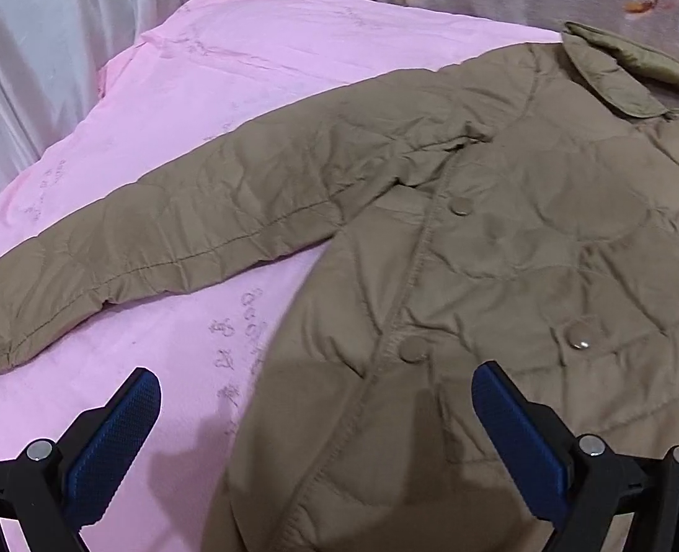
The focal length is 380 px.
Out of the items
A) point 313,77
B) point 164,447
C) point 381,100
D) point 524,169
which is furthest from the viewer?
point 313,77

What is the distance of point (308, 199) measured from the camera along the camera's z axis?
0.23 m

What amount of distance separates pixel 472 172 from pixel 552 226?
5.9 centimetres

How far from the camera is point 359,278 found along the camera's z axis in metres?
0.17

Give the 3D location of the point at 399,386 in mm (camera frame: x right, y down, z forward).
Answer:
(23, 42, 140)

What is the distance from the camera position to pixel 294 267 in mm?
210

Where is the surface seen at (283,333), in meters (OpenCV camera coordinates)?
(-0.023, 0.024, 0.158)

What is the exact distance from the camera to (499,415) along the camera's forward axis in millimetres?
93

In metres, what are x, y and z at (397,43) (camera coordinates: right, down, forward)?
(0.069, -0.258, 0.366)

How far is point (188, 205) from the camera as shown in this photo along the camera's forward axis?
0.24 m

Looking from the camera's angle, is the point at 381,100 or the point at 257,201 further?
the point at 381,100

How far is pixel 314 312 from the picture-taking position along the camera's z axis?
0.536 ft

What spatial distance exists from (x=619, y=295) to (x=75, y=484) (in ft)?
0.69

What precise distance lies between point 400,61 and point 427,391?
13.42 inches

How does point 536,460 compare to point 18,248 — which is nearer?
point 536,460

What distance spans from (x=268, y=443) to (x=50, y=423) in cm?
13.6

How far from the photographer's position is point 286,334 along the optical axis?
15.7 centimetres

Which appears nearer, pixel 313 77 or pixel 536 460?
pixel 536 460

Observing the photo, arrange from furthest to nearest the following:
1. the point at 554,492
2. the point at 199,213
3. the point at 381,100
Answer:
1. the point at 381,100
2. the point at 199,213
3. the point at 554,492

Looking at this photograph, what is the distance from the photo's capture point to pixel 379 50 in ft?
1.18

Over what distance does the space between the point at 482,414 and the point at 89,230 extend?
26.7 centimetres

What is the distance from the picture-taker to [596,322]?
0.14m

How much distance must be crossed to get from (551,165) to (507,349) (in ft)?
0.46
